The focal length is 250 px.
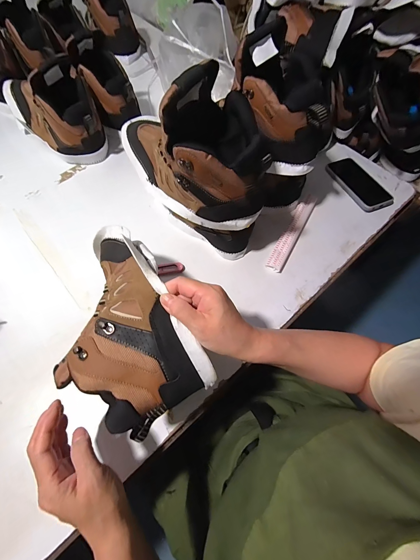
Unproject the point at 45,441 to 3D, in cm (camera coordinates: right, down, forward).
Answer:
(-16.1, 15.7, 24.8)

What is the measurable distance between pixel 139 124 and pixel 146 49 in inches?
26.33

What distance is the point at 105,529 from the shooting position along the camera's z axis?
24.2 cm

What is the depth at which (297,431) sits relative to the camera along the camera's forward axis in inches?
11.83

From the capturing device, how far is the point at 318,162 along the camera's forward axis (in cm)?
62.8

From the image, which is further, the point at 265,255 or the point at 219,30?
the point at 219,30

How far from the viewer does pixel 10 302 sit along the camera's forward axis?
0.440 meters

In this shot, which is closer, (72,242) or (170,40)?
(72,242)

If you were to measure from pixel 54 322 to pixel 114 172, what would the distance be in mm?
363

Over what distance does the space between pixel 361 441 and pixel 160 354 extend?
0.209 metres

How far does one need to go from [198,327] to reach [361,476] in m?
0.181

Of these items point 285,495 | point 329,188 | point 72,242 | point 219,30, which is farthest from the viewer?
point 219,30

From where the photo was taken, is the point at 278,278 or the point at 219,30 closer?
the point at 278,278

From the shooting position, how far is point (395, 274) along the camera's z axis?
125.8 cm

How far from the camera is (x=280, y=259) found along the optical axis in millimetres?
487

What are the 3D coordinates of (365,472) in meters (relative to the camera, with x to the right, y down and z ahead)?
(0.125, 0.155, 0.204)

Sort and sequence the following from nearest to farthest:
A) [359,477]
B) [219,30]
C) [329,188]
1. [359,477]
2. [329,188]
3. [219,30]

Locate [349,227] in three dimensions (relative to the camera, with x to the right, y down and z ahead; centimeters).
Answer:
(30.0, -11.2, 54.4)

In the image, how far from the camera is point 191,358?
0.904 ft

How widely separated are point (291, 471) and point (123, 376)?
18.8 centimetres

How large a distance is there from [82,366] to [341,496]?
256 millimetres

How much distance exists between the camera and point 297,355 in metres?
0.296

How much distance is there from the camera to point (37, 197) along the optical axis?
21.82 inches
